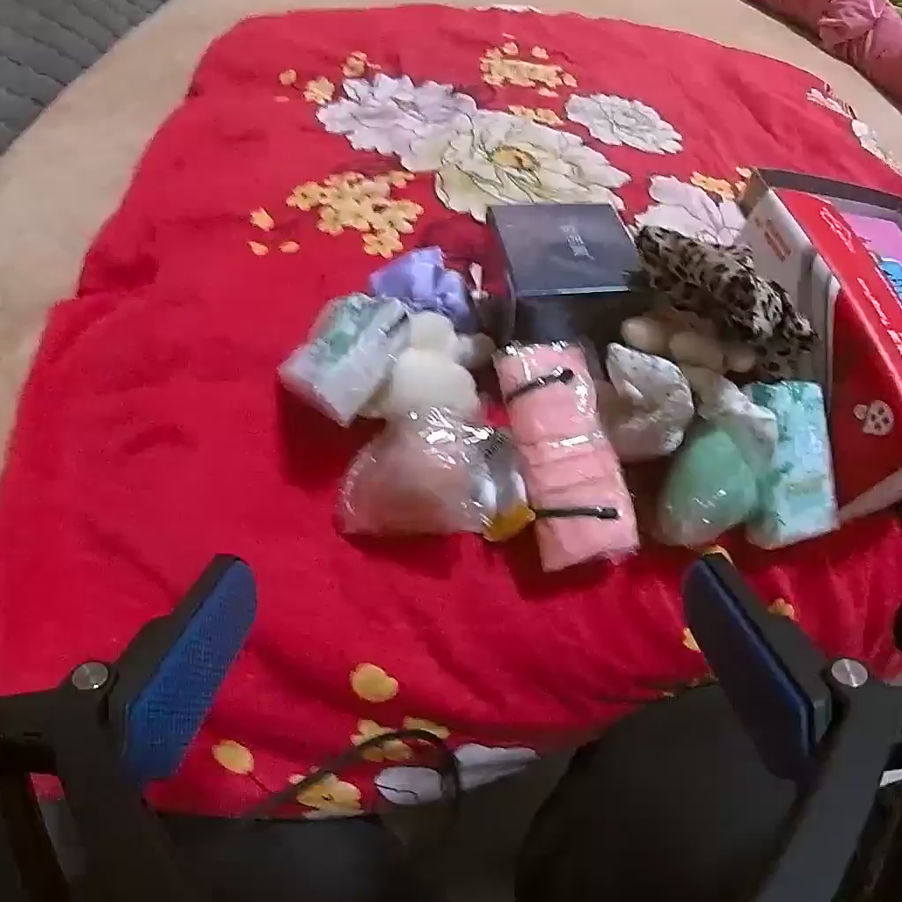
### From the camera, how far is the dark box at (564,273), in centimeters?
Looks like 25.0 centimeters.

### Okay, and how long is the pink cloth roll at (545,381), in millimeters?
close to 93 millimeters

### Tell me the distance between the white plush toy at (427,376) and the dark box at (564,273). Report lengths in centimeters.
Around 8.2 centimeters, point to point.

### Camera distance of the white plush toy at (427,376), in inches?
Maybe 9.9 inches.

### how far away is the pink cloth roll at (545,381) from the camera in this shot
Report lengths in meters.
It's roughly 0.225 meters from the lens.

